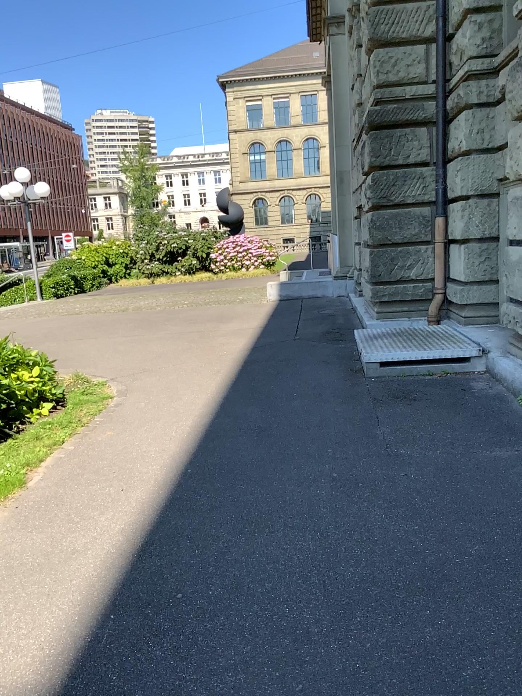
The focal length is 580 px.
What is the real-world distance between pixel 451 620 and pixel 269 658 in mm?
689

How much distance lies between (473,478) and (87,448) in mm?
2613

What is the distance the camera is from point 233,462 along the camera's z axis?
12.3ft

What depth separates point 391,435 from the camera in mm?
3973

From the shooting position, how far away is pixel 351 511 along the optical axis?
2.99m

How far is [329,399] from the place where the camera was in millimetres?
4832

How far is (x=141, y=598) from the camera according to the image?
7.88 ft

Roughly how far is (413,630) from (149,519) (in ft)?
4.96

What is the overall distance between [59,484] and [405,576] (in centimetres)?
221

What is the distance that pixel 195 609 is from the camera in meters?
2.30

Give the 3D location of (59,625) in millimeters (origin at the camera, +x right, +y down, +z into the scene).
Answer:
(-785, 1119, 2266)

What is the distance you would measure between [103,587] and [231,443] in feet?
5.46

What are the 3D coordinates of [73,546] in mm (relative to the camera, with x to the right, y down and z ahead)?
(-924, 1022, 2861)

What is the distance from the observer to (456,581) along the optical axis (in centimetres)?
235

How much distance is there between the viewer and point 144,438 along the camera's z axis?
427 cm

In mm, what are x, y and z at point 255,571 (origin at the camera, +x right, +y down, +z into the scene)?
(-19, 1010, 2527)

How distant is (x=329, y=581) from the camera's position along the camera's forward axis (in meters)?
2.41
